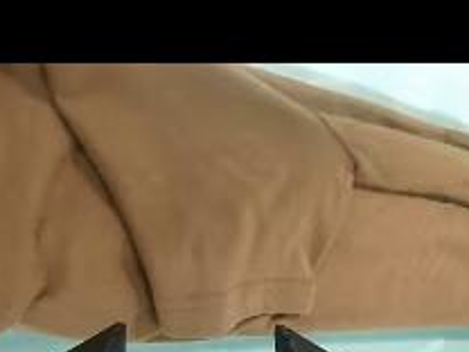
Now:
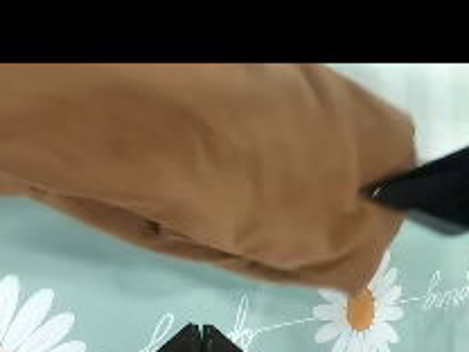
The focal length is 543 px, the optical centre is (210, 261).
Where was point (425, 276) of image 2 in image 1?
out of view
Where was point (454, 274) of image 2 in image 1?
out of view
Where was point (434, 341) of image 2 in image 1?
out of view
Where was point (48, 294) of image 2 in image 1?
out of view
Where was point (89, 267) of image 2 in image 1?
out of view
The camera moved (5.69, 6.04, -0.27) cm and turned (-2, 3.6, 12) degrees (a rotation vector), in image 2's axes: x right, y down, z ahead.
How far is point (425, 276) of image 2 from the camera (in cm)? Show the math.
In image 1: out of view, so can't triangulate
Depth by eye ≈ 51.6 cm
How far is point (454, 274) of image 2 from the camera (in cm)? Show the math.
In image 1: out of view, so can't triangulate
Depth by eye ≈ 54.6 cm
